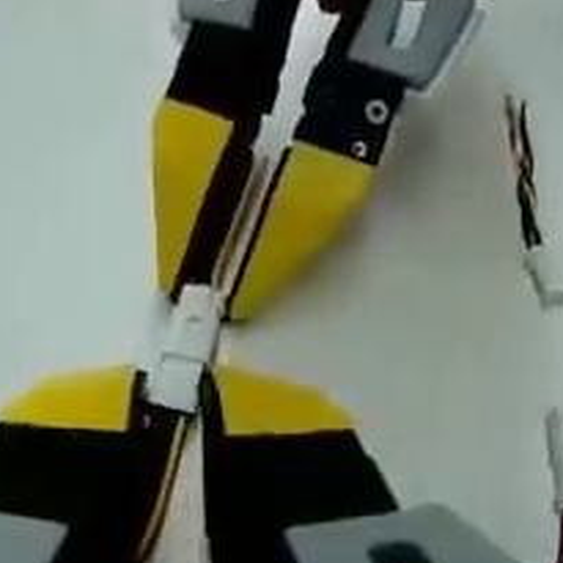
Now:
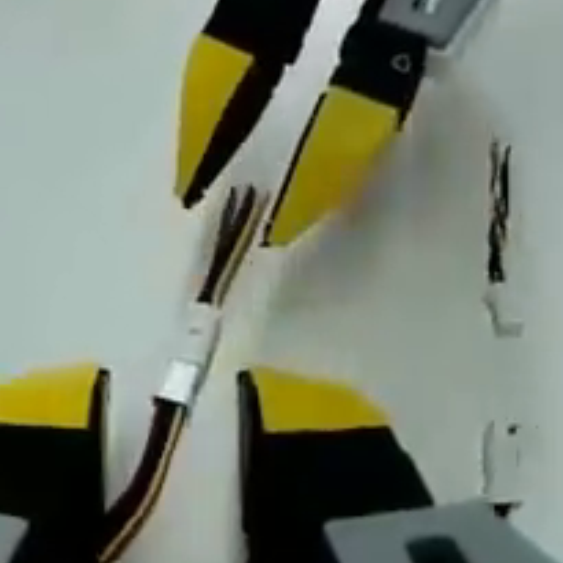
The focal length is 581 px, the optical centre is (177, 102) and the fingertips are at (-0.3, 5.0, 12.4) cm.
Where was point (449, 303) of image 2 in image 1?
[475, 277]
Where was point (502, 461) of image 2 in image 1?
out of view
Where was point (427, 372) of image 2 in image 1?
[453, 357]
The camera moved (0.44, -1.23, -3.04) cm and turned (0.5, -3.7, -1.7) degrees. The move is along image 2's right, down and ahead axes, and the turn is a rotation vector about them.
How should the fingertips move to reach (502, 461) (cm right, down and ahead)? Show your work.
Match in image 1: out of view, so can't triangulate
Depth ≈ 11.7 cm
Right of the camera ≈ 8.8 cm
Down from the camera ≈ 9.8 cm
Offset = (right, down, depth) − fingertips = (8.8, 9.8, 11.7) − (-0.3, 5.0, 12.4) = (9.1, 4.8, -0.7) cm
Would the fingertips close on that exact spot? no
